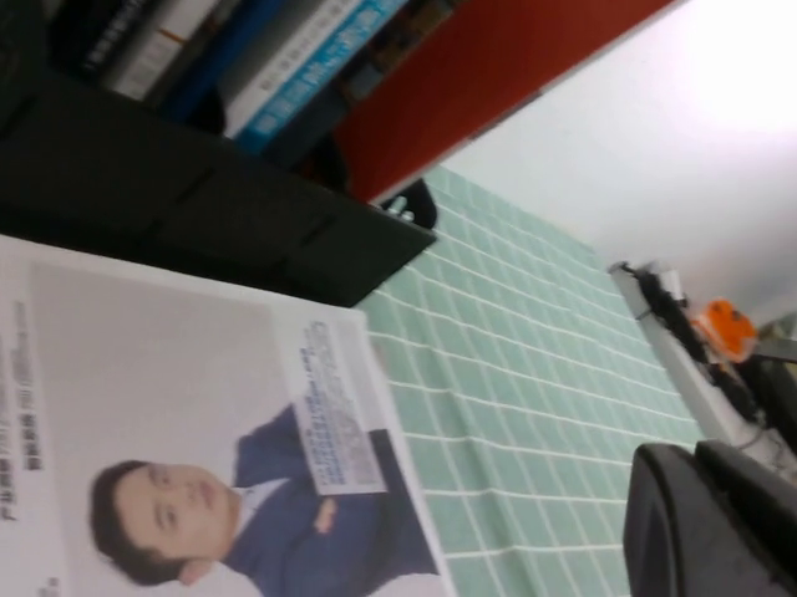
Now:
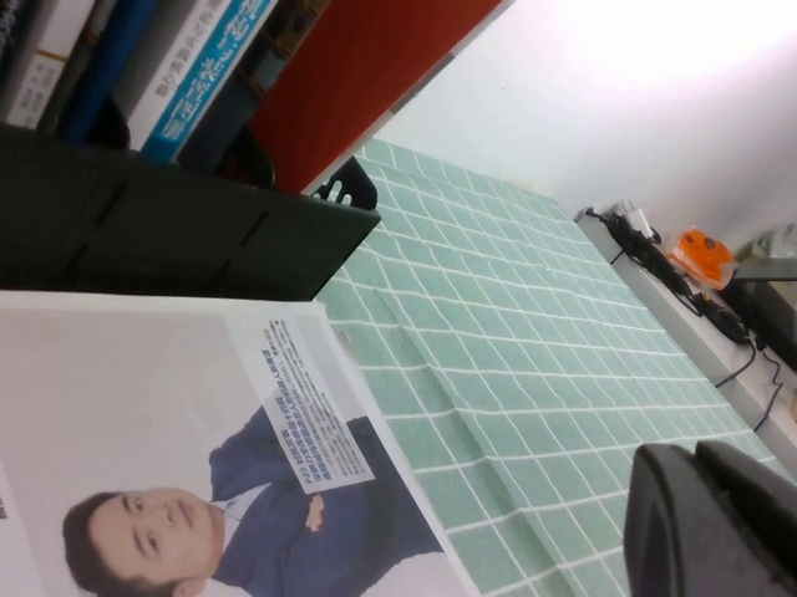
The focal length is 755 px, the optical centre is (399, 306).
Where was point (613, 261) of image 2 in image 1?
[639, 318]
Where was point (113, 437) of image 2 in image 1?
[154, 407]
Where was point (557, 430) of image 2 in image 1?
[562, 475]
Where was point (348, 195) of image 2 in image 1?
[409, 212]
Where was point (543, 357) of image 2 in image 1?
[559, 401]
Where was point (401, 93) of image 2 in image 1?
[483, 127]
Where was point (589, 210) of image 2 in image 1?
[624, 265]
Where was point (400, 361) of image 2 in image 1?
[425, 381]
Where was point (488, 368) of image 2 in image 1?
[506, 403]
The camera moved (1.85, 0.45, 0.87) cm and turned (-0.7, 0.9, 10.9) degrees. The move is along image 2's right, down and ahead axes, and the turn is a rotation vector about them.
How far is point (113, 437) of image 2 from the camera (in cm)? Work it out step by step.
Same point in image 1: (154, 407)
Lens distortion: small
Corrected for the turn = (154, 407) rotated by (0.7, -0.9, -10.9) degrees = (164, 444)
Shift in x = 164 − 113 = 51 px
Pixels from centre = 164 − 399 = -235 px
Depth = (focal length × move right − pixels from centre × move ahead) / shift = (755 × 1.85 − (-235) × 0.87) / 51 = (1396.75 − (-204.45)) / 51 = 1601.2 / 51 = 31.4 cm
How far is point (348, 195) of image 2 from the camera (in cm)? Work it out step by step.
Same point in image 1: (409, 212)
Lens distortion: small
Corrected for the turn = (409, 212) rotated by (0.7, -0.9, -10.9) degrees = (378, 204)
Shift in x = 378 − 348 = 30 px
Pixels from centre = 378 − 399 = -21 px
Depth = (focal length × move right − pixels from centre × move ahead) / shift = (755 × 1.85 − (-21) × 0.87) / 30 = (1396.75 − (-18.27)) / 30 = 1415.02 / 30 = 47.2 cm
